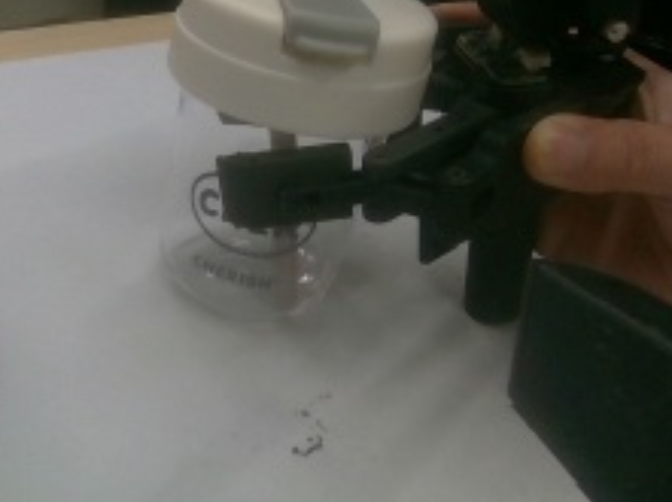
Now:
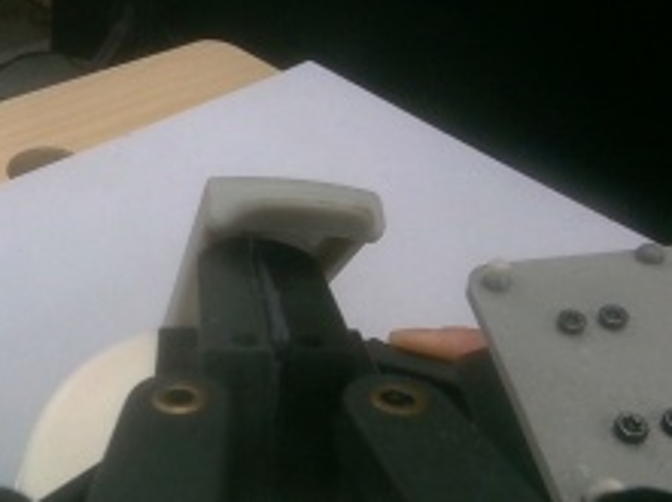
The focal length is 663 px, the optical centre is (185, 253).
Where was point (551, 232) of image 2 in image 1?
hidden
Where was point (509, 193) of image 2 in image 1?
hidden
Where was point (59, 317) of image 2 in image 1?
[148, 120]
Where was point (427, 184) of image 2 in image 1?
hidden
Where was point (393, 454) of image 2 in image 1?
on the gripper
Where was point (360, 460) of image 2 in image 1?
on the gripper
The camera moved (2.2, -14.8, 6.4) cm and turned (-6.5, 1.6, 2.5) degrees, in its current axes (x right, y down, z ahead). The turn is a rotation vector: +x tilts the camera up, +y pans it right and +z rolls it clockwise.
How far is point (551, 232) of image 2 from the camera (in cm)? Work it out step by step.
In image 1: hidden, so can't triangulate
Depth ≈ 40.6 cm
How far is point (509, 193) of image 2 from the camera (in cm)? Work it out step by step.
In image 1: hidden, so can't triangulate
Depth ≈ 43.5 cm
